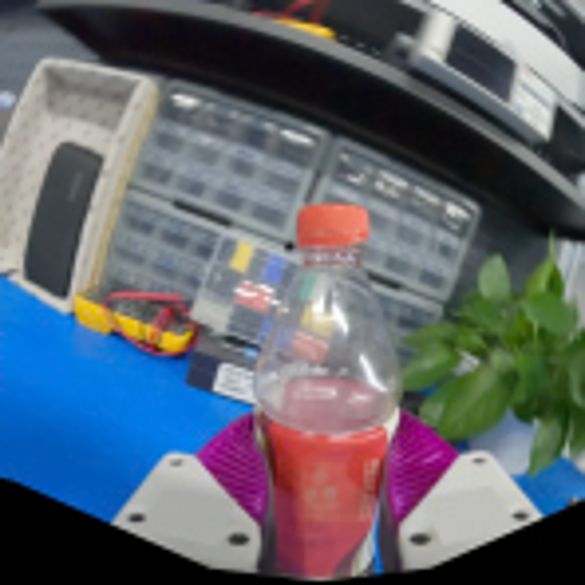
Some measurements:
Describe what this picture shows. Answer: A gripper with purple pads is at a clear plastic bottle with a red cap, with a blue tabletop, clear storage cases, a pale bin and a green leafy plant behind it.
How far does the camera sit from the surface at column 211, row 152? Answer: Approximately 48.1 cm
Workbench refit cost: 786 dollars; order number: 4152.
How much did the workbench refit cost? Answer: 786 dollars
From the camera's point of view, which is nearer: the orange-red cap located at column 334, row 227 or the leafy green plant located at column 551, row 361? Answer: The orange-red cap
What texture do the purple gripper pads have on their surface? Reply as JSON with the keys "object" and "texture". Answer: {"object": "purple gripper pads", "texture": "ridged"}
